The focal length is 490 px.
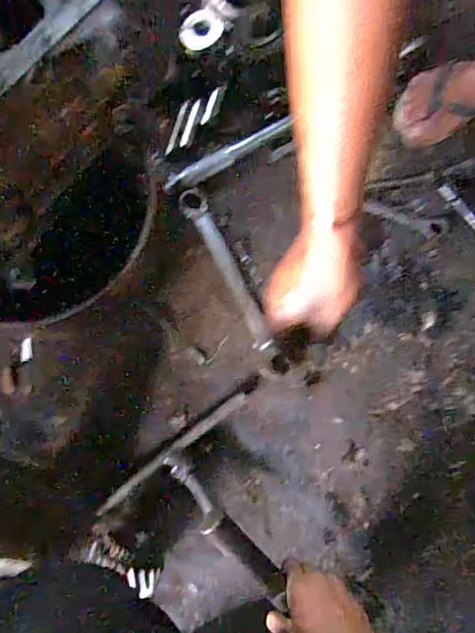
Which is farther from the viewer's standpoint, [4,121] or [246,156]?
[246,156]

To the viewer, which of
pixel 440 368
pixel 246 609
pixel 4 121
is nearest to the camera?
pixel 4 121

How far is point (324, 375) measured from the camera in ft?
2.236

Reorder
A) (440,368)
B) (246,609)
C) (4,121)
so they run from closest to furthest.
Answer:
(4,121)
(246,609)
(440,368)

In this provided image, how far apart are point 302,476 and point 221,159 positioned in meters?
0.466

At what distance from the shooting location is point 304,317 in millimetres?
392

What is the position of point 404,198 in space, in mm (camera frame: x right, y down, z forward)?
(246, -174, 726)

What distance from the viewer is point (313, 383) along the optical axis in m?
0.680

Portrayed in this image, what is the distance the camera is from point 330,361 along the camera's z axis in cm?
68.5

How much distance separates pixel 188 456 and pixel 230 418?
7.6cm

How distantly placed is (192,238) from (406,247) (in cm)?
31.3

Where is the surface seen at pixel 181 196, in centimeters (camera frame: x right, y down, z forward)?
(-8.3, -17.9, 73.3)

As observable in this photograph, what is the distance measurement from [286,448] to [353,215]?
402 millimetres

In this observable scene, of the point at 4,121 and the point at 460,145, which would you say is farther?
the point at 460,145

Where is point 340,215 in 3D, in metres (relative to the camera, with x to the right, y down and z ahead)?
(0.073, -0.072, 0.348)

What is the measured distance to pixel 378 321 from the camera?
2.300ft

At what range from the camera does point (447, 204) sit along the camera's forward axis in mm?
716

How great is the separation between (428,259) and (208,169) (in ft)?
1.142

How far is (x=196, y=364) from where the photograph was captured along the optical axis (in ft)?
2.257

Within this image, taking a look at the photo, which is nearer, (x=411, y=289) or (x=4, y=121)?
(x=4, y=121)

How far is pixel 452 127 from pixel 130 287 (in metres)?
0.523

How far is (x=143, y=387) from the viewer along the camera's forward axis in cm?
67.7

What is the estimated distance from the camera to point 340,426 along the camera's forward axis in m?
0.668
